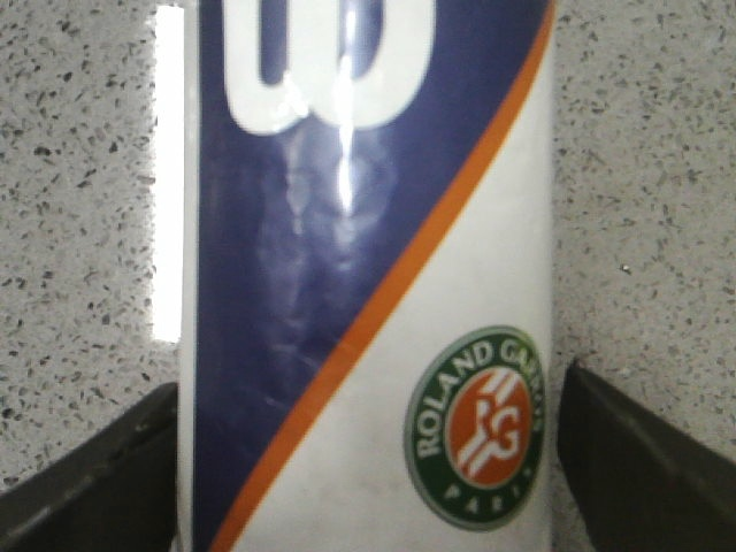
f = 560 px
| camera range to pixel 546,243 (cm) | 8.6 |
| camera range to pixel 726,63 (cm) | 16.6 |
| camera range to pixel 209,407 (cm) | 8.1 |
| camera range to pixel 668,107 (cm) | 16.5 |
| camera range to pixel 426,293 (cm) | 7.7 |
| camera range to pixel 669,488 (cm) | 7.8 |
